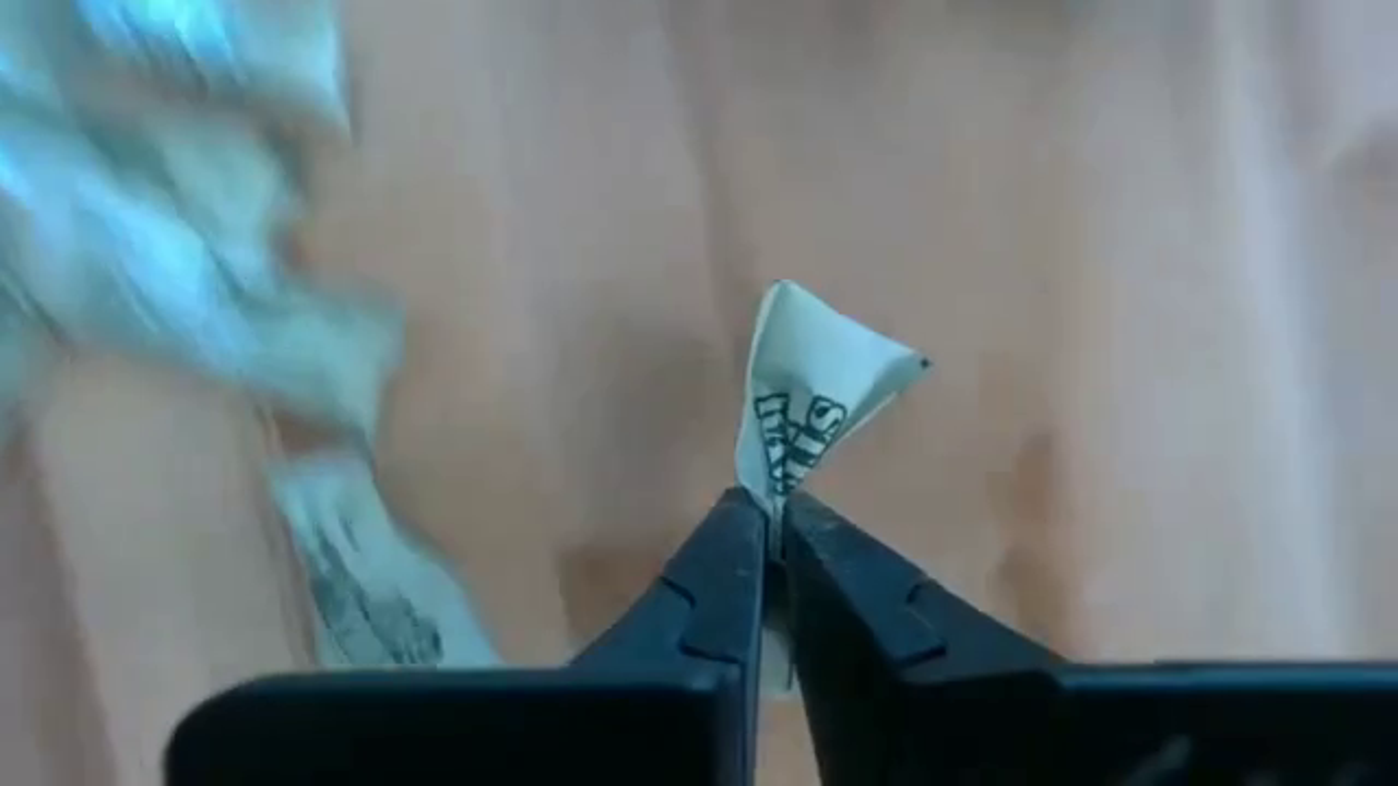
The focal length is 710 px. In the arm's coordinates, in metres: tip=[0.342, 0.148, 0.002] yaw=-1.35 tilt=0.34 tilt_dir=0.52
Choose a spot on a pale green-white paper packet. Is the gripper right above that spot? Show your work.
Pale green-white paper packet: pixel (833, 370)
Where the gripper would land: (777, 500)
Gap right in the image ≈ 0.009 m
Gap up in the image ≈ 0.023 m
Image right, in the arm's axes = (cos(yaw), sin(yaw)) = (cos(-1.35), sin(-1.35)) = (0.219, -0.976)
Image up, in the arm's axes = (-sin(yaw), cos(yaw)) = (0.976, 0.219)
Move = gap right * image right + gap up * image up = 0.009 * (0.219, -0.976) + 0.023 * (0.976, 0.219) = (0.024, -0.004) m
Goal = tip + move = (0.342, 0.148) + (0.024, -0.004) = (0.366, 0.144) m
Length of the move = sqrt(0.024^2 + (-0.004)^2) = 0.024 m
Lined up (within 0.02 m)? 0.024 >= 0.02, so no
